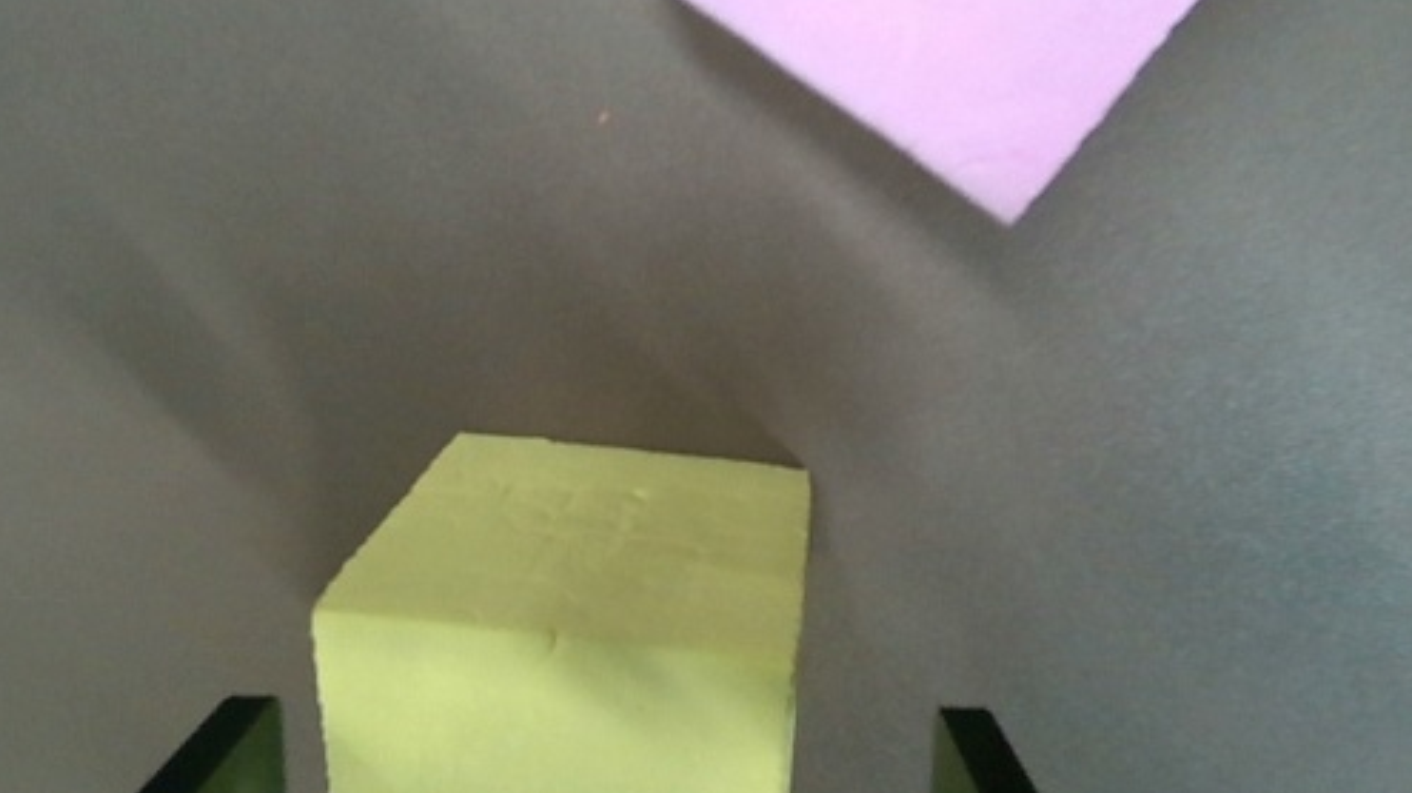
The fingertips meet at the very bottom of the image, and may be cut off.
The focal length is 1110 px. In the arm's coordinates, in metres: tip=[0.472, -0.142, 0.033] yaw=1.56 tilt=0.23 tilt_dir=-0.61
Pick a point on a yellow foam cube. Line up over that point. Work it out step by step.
Yellow foam cube: at (563, 728)
Going straight down, the gripper lands at: (609, 763)
Error right in the picture ≈ -0.001 m
Error up in the picture ≈ 0.018 m
Picture right, in the arm's axes = (cos(yaw), sin(yaw)) = (cos(1.56), sin(1.56)) = (0.011, 1.000)
Picture up, in the arm's axes = (-sin(yaw), cos(yaw)) = (-1.000, 0.011)
Move = error right × picture right + error up × picture up = -0.001 × (0.011, 1.000) + 0.018 × (-1.000, 0.011) = (-0.018, -0.001) m
Target = tip + move = (0.472, -0.142) + (-0.018, -0.001) = (0.454, -0.143) m
Length of the move = √((-0.018)² + (-0.001)²) = 0.018 m
Lined up already (within 0.02 m)? 0.018 < 0.02, so yes
